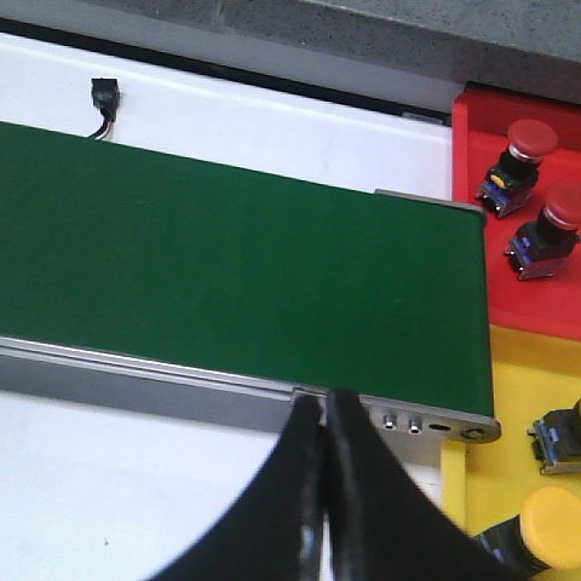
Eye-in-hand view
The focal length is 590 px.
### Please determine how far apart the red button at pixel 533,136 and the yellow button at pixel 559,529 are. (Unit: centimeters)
roughly 28.1 centimeters

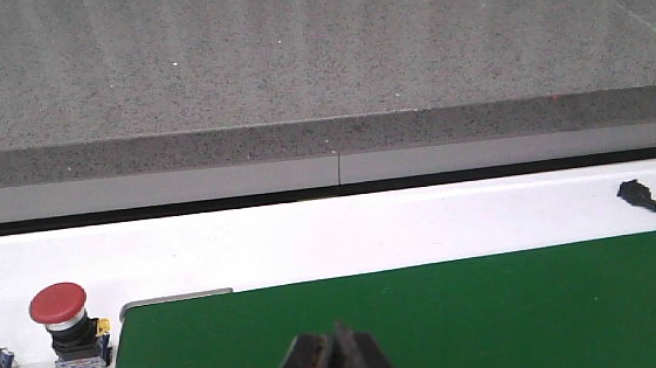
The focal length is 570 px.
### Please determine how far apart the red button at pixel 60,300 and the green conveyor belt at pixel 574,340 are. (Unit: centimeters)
roughly 35.0 centimeters

